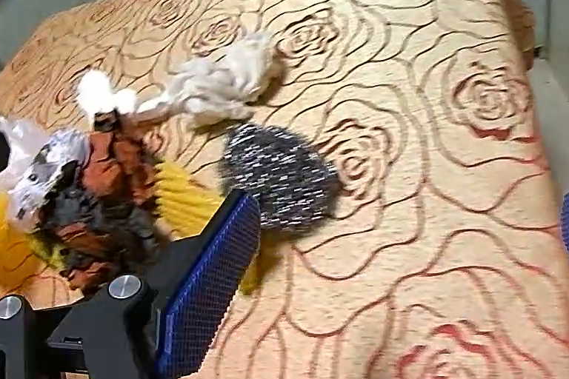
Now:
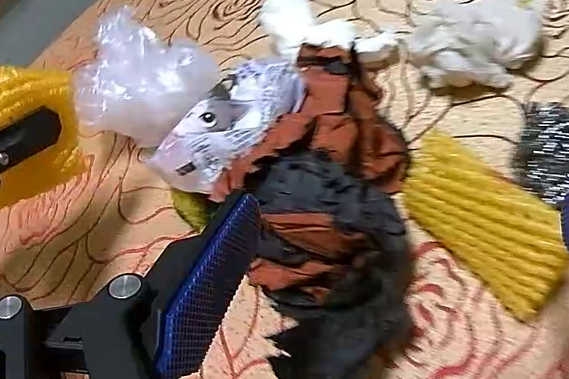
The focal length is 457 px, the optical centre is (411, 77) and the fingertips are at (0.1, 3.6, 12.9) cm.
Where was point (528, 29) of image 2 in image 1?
[257, 66]
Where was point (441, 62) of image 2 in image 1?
[190, 108]
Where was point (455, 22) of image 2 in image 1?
[194, 74]
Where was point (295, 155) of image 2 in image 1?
[66, 188]
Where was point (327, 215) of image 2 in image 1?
[82, 223]
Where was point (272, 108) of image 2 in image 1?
[66, 163]
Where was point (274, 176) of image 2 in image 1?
[58, 205]
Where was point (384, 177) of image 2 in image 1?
[150, 201]
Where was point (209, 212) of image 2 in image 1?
[48, 244]
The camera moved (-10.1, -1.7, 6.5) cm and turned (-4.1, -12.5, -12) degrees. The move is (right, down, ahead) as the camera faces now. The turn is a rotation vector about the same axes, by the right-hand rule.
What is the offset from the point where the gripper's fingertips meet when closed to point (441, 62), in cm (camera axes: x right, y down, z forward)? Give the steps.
Match in image 1: (190, 108)
Lens distortion: too large to triangulate
Depth: about 24.4 cm
Right of the camera = (x - centre x) * depth / focal length = (441 - 411) * 24.4 / 457 = 1.6 cm
Down from the camera = (y - centre y) * depth / focal length = (62 - 77) * 24.4 / 457 = -0.8 cm
From the fingertips = (right, down, depth) - fingertips = (1.6, -0.8, 24.4) - (0.1, 3.6, 12.9) = (1.5, -4.4, 11.5) cm
Between the fingers? no
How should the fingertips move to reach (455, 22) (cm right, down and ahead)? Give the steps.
Match in image 1: (194, 74)
Lens distortion: too large to triangulate
Depth: about 24.4 cm
Right of the camera = (x - centre x) * depth / focal length = (455 - 411) * 24.4 / 457 = 2.3 cm
Down from the camera = (y - centre y) * depth / focal length = (22 - 77) * 24.4 / 457 = -2.9 cm
From the fingertips = (right, down, depth) - fingertips = (2.3, -2.9, 24.4) - (0.1, 3.6, 12.9) = (2.2, -6.5, 11.5) cm
Between the fingers? no
